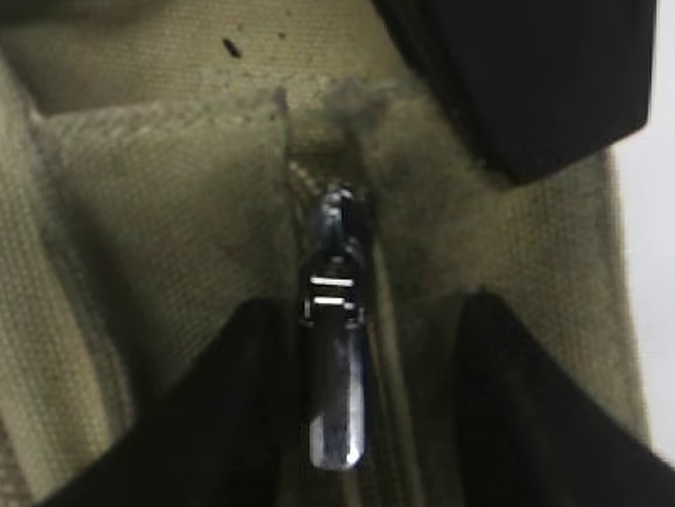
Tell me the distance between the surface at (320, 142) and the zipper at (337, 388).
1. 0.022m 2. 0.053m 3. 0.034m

3. 0.034m

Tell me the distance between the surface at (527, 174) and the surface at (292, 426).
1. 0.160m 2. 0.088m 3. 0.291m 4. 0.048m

4. 0.048m

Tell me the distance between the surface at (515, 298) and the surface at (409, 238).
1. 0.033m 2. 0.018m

2. 0.018m

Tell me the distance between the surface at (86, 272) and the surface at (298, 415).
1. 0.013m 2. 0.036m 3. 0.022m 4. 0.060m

2. 0.036m

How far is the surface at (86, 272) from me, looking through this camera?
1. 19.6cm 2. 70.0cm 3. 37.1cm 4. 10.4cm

4. 10.4cm

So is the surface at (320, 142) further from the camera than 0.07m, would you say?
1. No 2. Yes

2. Yes

